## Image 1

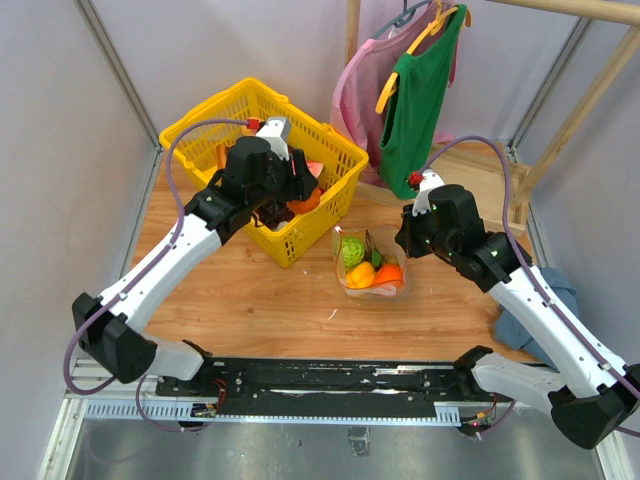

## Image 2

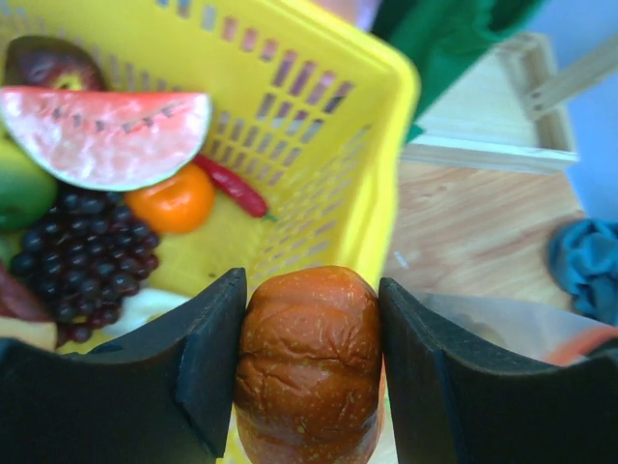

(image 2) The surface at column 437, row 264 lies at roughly 51.4cm from the camera.
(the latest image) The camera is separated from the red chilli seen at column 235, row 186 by 40.9cm.
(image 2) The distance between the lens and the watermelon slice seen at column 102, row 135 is 29.4cm.
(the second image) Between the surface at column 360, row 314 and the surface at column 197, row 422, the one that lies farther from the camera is the surface at column 360, row 314.
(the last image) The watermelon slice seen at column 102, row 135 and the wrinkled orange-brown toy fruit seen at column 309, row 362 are 27.3cm apart.
